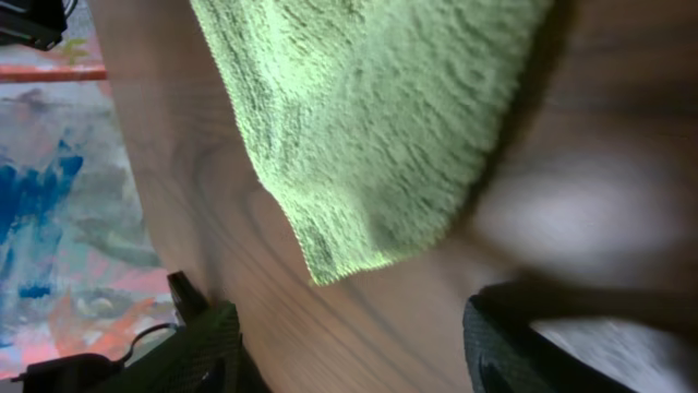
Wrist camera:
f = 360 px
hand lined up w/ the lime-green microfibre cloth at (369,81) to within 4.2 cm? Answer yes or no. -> No.
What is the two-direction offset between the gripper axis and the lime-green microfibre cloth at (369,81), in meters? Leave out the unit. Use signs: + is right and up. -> [0.007, 0.059]
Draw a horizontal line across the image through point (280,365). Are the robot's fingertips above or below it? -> Above.
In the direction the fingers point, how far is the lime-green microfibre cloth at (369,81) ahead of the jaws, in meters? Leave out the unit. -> 0.032
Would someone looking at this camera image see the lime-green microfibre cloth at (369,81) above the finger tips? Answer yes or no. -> Yes.
